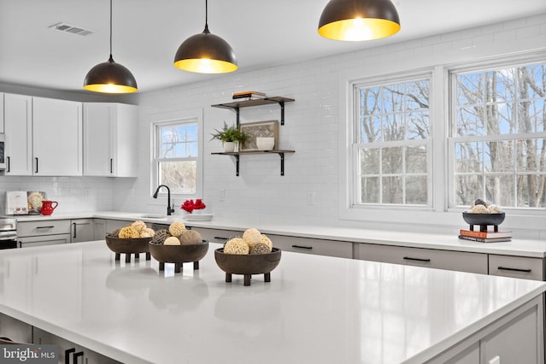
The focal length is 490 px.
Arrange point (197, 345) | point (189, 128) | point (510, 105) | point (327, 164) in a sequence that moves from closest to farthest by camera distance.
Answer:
point (197, 345), point (510, 105), point (327, 164), point (189, 128)

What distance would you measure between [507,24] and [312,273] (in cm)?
269

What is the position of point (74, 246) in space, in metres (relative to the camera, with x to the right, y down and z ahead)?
(-1.16, 0.38, 2.86)

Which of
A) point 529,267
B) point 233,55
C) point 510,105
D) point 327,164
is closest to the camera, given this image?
point 233,55

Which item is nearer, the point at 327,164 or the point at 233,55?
the point at 233,55

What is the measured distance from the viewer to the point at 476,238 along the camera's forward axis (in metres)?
3.27

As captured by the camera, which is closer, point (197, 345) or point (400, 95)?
point (197, 345)

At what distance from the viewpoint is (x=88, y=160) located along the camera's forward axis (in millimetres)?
6263

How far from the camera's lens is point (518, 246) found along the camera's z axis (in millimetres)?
3050

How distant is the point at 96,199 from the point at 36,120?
1.40 m

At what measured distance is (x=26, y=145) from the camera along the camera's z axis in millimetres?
5755

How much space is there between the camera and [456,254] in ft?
10.3

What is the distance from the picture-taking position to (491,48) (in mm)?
3672

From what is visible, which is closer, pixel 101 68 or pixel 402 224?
pixel 101 68

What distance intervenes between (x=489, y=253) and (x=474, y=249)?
0.09 metres

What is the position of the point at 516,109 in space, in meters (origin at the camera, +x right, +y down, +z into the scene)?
(1.83, -0.54, 3.68)

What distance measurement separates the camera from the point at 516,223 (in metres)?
3.53

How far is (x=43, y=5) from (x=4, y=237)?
112 inches

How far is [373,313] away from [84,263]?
1454mm

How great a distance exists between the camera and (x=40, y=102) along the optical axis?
19.2 feet

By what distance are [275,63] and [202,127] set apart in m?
1.32

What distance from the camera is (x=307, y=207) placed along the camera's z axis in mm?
4762

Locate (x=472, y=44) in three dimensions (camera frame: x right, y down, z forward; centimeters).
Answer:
(153, -106, 378)
